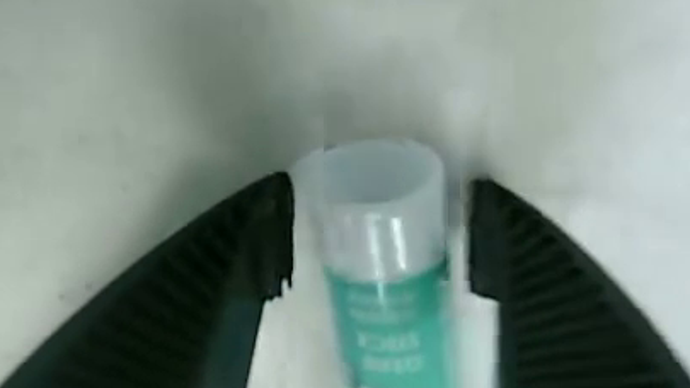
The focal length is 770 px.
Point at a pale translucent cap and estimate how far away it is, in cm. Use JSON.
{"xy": [375, 193], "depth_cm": 12.5}
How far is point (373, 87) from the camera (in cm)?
13.4
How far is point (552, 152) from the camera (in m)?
0.138
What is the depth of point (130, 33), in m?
0.132
